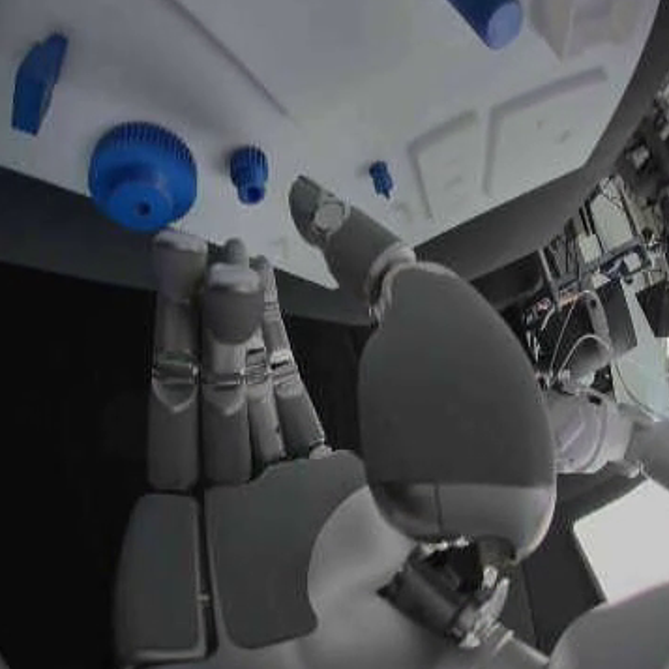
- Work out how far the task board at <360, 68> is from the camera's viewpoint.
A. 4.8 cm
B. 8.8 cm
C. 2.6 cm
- B
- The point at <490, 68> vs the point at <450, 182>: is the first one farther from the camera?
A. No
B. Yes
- A
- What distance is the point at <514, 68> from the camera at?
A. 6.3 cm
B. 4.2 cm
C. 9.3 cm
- C
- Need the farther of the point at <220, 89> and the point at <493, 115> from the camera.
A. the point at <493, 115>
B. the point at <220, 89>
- A
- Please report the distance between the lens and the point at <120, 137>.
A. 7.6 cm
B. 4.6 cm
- A
